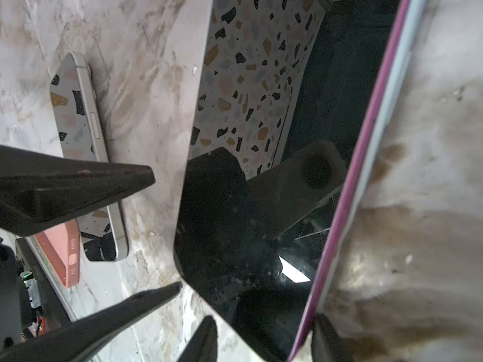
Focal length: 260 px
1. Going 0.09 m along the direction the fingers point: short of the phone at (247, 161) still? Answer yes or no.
No.
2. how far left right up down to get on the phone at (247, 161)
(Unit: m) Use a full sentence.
Lining up the fingers on the phone at (247, 161) means moving them 0.006 m to the left and 0.045 m up.
